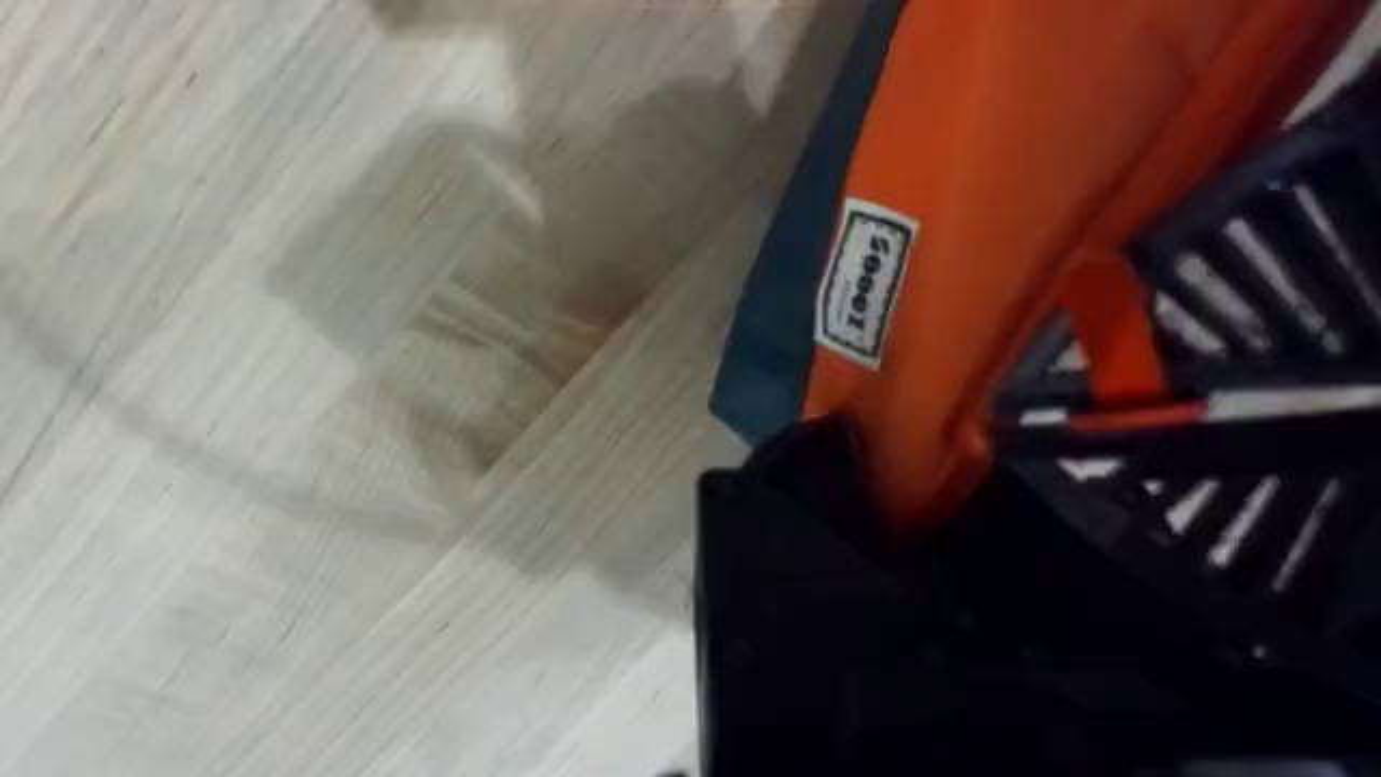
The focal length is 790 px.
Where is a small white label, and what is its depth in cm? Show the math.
Location: (859, 283)
Opposite edges: (842, 353), (884, 207)
Span in pixels = sqrt((884 - 842)^2 + (353 - 207)^2) = 152 px
Physical span ≈ 3.3 cm
Distance = focal length * physical span / span in pixels = 790 * 3.3 / 152 = 17.2 cm
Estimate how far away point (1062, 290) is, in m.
0.150
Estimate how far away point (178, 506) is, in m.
0.219
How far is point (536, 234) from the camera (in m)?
0.216
